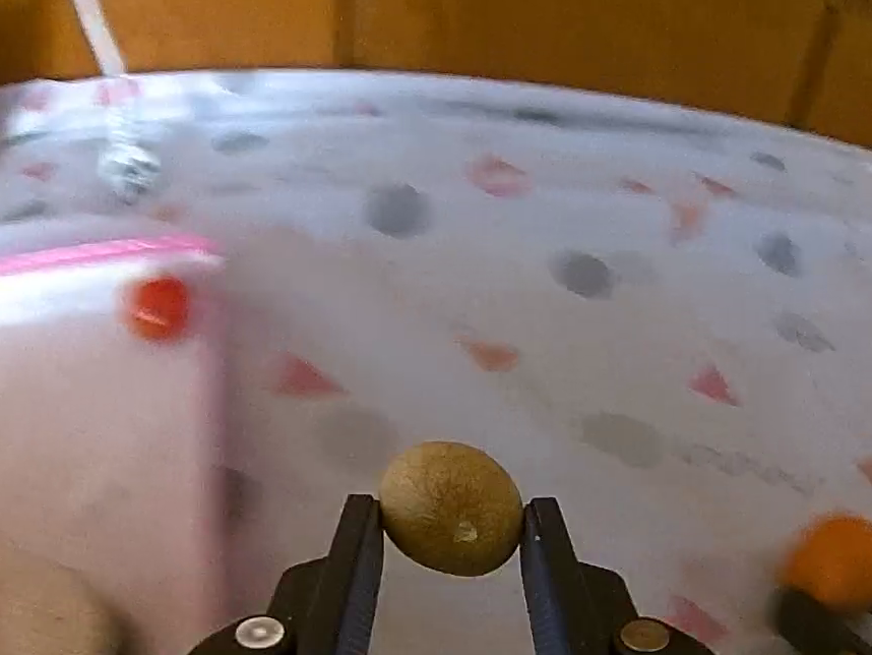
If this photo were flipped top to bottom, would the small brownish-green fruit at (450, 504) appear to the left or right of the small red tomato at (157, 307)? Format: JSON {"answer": "right"}
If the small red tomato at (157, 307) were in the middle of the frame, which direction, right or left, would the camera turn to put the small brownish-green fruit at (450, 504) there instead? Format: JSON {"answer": "right"}
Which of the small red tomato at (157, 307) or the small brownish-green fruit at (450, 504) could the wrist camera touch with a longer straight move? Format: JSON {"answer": "the small red tomato"}
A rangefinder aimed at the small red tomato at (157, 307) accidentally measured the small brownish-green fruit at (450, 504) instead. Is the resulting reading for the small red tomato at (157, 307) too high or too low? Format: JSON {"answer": "too low"}
